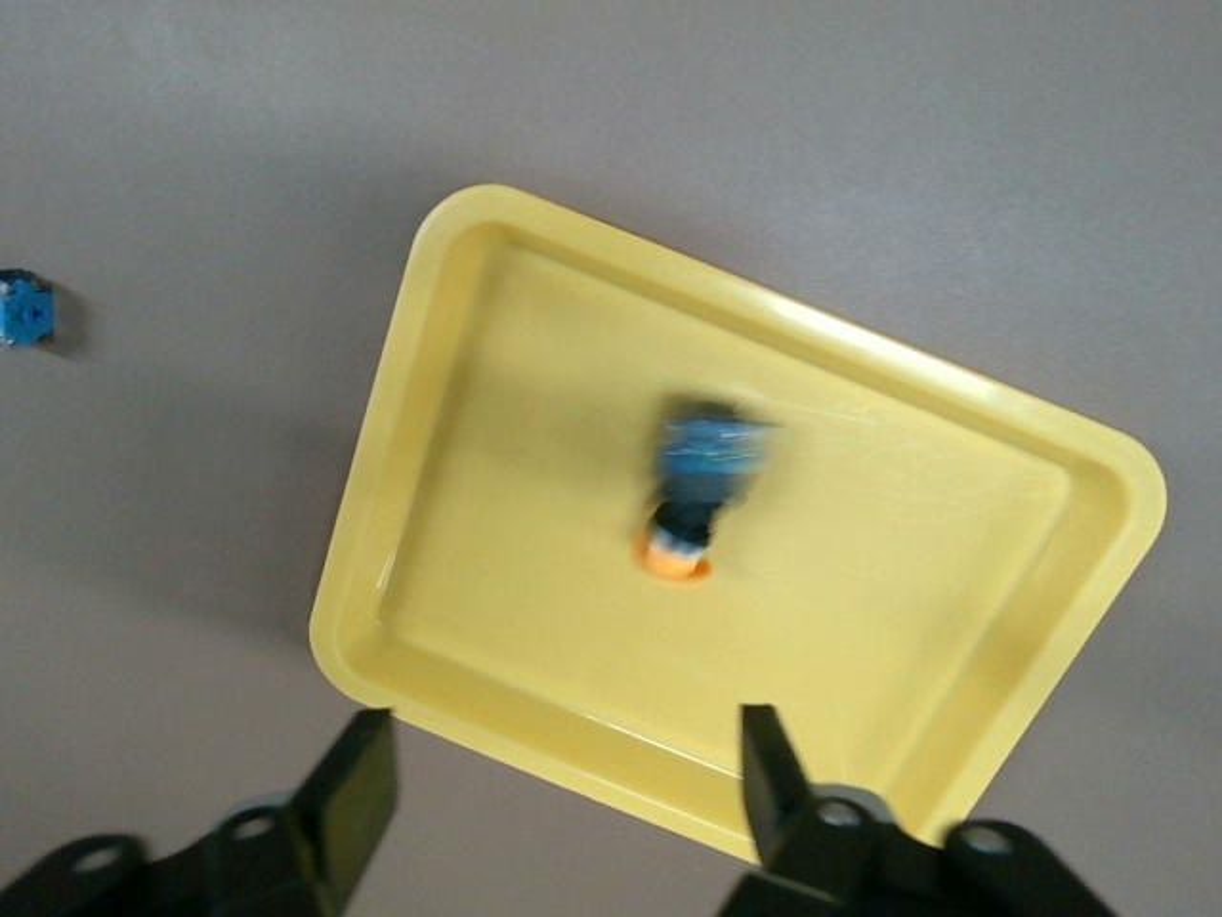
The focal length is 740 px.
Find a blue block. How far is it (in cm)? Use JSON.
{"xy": [27, 300], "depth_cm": 35.3}
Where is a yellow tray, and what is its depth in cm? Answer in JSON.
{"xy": [940, 530], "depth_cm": 34.0}
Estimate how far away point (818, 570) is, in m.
0.354
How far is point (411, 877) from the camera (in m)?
0.442
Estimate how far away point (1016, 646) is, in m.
0.336
